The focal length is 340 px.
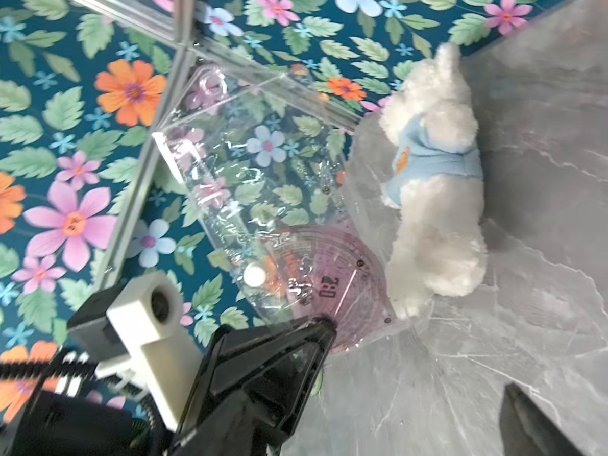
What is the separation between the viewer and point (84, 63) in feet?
2.30

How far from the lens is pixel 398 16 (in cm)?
48.4

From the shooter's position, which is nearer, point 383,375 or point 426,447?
point 426,447

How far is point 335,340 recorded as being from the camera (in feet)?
0.75

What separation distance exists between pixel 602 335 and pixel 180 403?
1.013 feet

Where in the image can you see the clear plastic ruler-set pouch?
(253, 169)

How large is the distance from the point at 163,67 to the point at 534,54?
0.68 m

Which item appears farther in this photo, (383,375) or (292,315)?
(383,375)

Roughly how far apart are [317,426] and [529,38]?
0.65 metres

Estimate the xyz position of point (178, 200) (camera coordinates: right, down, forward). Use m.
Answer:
(-0.249, -0.056, 0.766)

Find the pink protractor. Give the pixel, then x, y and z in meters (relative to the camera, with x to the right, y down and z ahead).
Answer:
(334, 276), at (0.021, 0.028, 0.219)

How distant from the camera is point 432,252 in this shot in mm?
279

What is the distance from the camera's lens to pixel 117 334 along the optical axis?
216 millimetres

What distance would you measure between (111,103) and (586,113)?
0.77 meters

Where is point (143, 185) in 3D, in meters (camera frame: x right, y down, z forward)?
(-0.294, -0.079, 0.714)

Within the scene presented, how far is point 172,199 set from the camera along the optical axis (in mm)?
762

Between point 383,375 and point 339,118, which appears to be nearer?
point 383,375

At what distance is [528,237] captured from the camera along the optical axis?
313 millimetres

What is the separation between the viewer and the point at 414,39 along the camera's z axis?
0.51 metres
